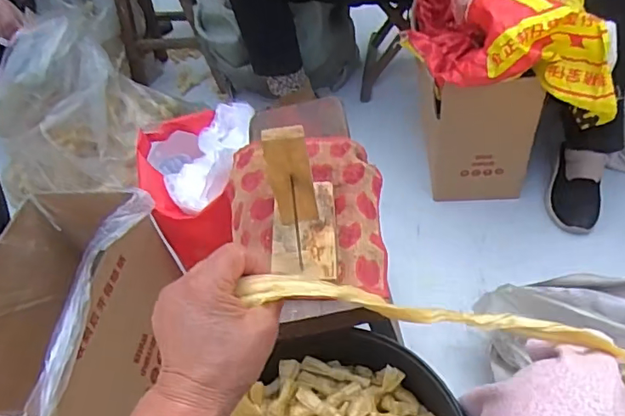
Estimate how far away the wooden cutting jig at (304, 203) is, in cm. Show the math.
Edge pixels: (294, 125), (306, 277)
Physical size ≈ 16.1 cm
Size in the image = sqrt((306 - 294)^2 + (277 - 125)^2) = 152 px
Focal length ≈ 520 px
Depth = focal length * physical size / size in the image = 520 * 16.1 / 152 = 55.1 cm
